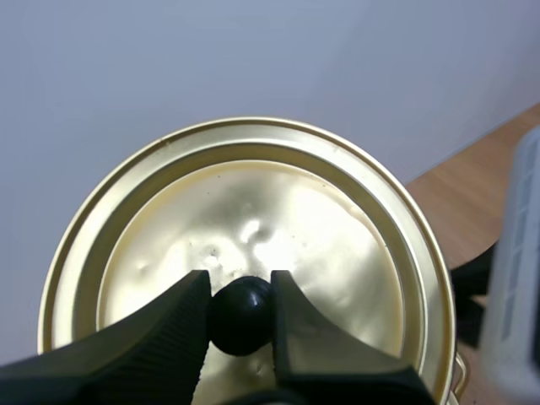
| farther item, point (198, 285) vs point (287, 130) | Point (287, 130). |
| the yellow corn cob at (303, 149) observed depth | No yellow corn cob in this image. |
